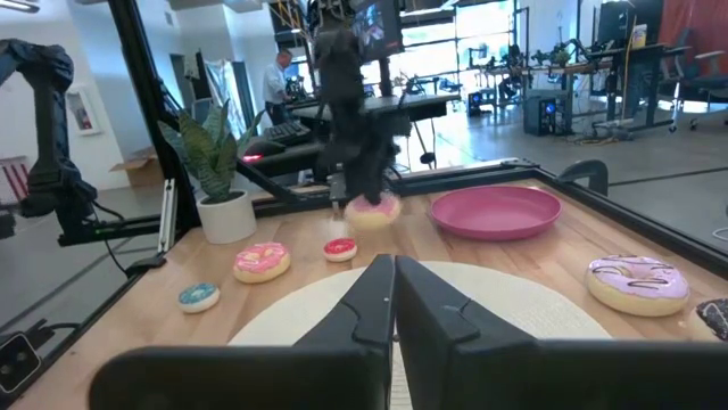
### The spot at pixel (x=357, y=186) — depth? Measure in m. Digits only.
0.563

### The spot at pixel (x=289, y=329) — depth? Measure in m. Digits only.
0.394

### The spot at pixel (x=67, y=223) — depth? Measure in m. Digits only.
0.729

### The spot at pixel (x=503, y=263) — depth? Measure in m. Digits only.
0.466

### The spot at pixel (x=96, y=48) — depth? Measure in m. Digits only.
3.719

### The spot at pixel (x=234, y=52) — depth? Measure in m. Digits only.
4.005

